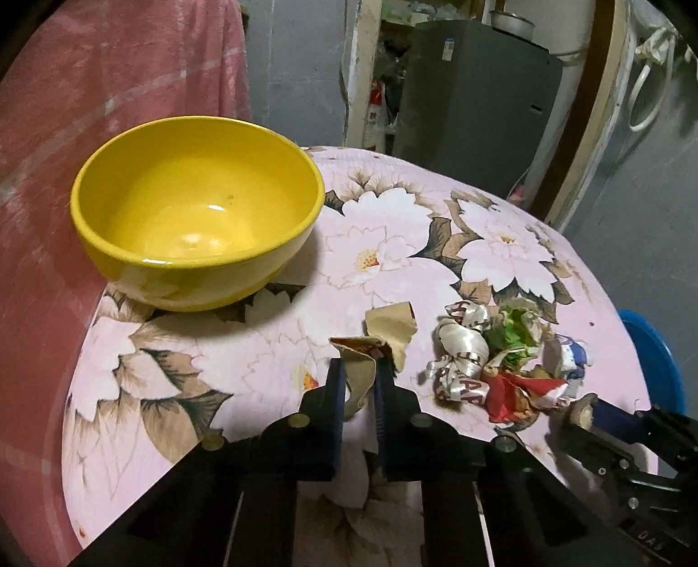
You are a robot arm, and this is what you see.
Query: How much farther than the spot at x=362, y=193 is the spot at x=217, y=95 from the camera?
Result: 0.050 m
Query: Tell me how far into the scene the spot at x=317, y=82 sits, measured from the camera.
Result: 0.442 m
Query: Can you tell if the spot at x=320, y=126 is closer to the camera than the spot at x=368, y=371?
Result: no
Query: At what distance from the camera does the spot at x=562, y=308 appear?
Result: 0.180 m
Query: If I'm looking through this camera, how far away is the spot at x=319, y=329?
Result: 0.146 m
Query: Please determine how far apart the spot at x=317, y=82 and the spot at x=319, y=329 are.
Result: 0.517 m
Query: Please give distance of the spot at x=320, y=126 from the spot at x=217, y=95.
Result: 0.293 m
